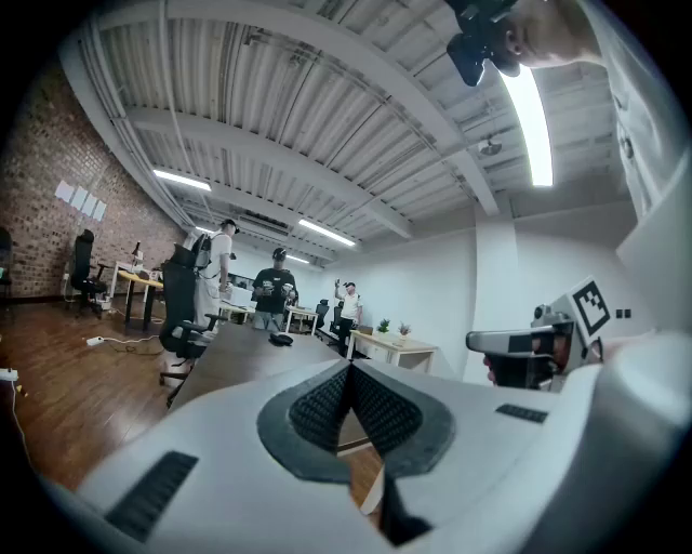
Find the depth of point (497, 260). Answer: roughly 1.6 meters
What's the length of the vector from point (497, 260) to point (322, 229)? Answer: roughly 2.8 meters
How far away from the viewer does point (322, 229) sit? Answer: roughly 2.9 meters
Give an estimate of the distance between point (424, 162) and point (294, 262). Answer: roughly 4.9 meters
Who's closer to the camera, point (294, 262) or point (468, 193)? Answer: point (468, 193)
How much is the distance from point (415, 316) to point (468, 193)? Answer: roughly 2.1 meters
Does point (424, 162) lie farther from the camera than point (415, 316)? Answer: no
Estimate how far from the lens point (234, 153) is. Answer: roughly 1.9 meters
